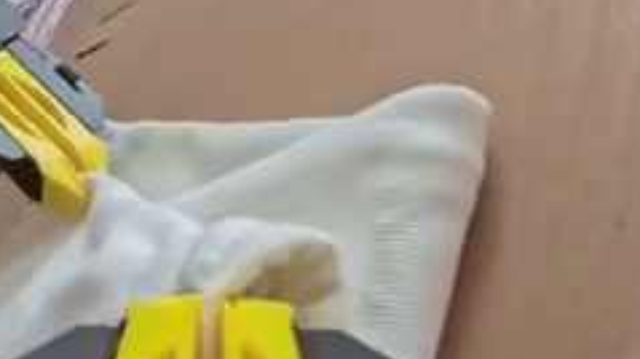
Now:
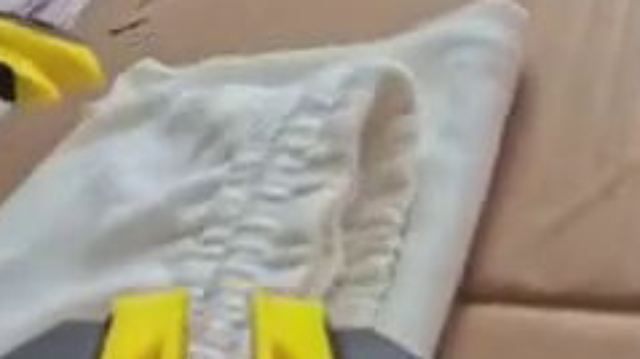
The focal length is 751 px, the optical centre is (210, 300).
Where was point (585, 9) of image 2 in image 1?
[586, 77]
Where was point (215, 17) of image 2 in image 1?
[170, 47]
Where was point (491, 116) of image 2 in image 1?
[447, 288]
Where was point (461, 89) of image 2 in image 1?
[404, 249]
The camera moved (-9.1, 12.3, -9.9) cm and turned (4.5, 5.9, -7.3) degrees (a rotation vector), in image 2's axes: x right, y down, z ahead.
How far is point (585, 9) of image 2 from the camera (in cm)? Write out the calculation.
Same point in image 1: (586, 77)
Lens distortion: too large to triangulate
Estimated depth ≈ 39.9 cm
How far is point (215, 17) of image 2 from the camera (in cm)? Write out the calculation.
Same point in image 1: (170, 47)
Lens distortion: too large to triangulate
Estimated depth ≈ 82.2 cm
